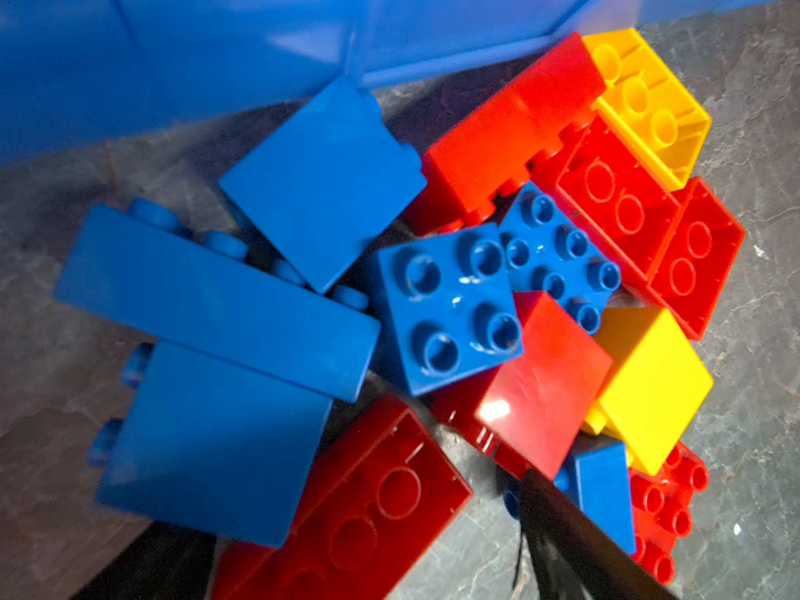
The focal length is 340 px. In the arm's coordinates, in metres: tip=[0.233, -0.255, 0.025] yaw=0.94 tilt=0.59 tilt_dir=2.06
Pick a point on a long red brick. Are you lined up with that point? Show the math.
Long red brick: at (361, 509)
Spot straight below the gripper: (369, 486)
Offset right in the picture ≈ -0.004 m
Offset up in the picture ≈ -0.003 m
Picture right, in the arm's axes = (cos(yaw), sin(yaw)) = (cos(0.94), sin(0.94)) = (0.590, 0.808)
Picture up, in the arm's axes = (-sin(yaw), cos(yaw)) = (-0.808, 0.590)
Move = offset right · picture right + offset up · picture up = -0.004 · (0.590, 0.808) + (-0.003) · (-0.808, 0.590) = (0.000, -0.005) m
Goal = tip + move = (0.233, -0.255) + (0.000, -0.005) = (0.233, -0.260) m
Length of the move = √(0.000² + (-0.005)²) = 0.005 m
Lined up (within 0.02 m)? 0.005 < 0.02, so yes
